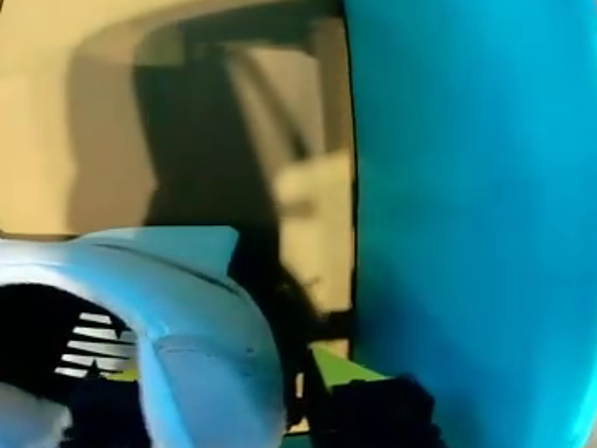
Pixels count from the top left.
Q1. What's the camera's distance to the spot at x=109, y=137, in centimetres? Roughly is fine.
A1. 15 centimetres

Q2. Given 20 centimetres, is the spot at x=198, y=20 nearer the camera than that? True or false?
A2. true

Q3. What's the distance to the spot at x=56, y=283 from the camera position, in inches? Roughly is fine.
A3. 3 inches

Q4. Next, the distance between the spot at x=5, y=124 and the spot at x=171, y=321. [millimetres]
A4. 162 millimetres

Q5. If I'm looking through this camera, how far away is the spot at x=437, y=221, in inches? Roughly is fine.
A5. 4 inches

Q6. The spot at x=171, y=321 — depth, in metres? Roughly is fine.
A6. 0.07 metres

